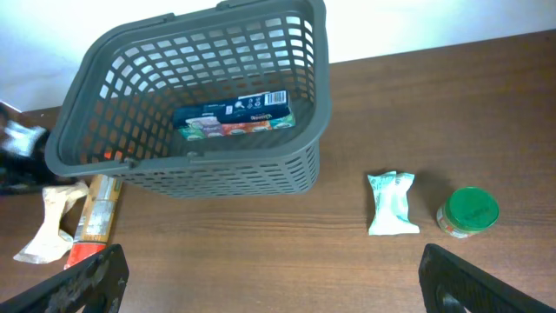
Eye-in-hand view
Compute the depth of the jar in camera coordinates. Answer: roughly 426 mm
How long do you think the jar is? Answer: roughly 91 mm
